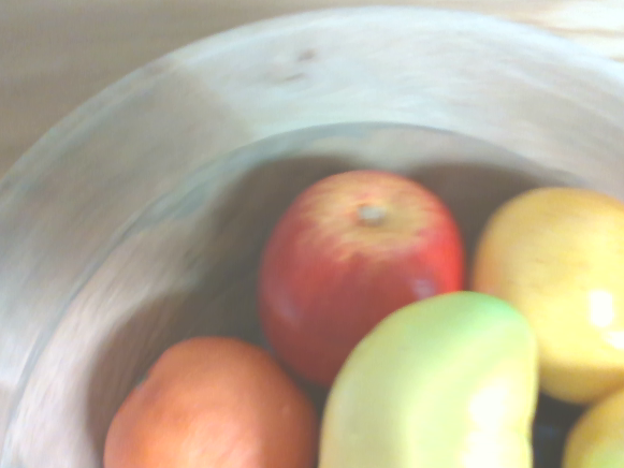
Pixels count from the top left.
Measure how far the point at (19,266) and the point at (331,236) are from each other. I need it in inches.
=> 4.2 inches
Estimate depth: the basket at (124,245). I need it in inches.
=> 9.7 inches
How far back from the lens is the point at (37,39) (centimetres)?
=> 34.2 centimetres
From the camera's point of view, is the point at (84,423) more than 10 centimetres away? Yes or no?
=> yes
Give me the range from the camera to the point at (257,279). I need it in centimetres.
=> 28.0 centimetres
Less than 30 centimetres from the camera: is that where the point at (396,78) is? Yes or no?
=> yes
